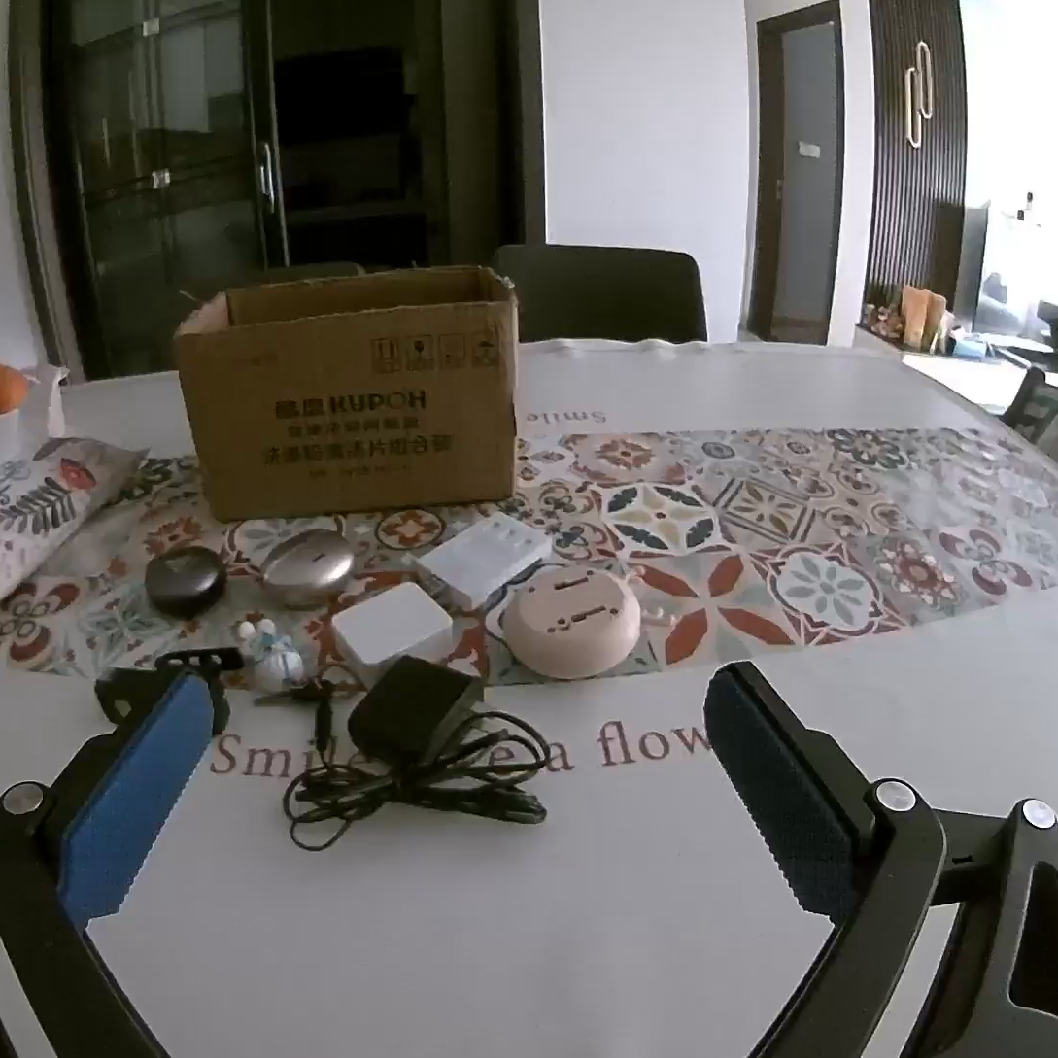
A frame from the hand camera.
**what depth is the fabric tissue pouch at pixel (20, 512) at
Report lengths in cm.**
37.3 centimeters

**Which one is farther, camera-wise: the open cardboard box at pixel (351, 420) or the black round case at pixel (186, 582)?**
the open cardboard box

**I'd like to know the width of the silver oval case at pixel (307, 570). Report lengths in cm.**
5.9 centimeters

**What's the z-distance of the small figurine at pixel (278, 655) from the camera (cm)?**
28.6 centimeters

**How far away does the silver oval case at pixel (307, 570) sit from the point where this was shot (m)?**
0.347 meters

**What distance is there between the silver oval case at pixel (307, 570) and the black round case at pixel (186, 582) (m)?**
0.079 meters

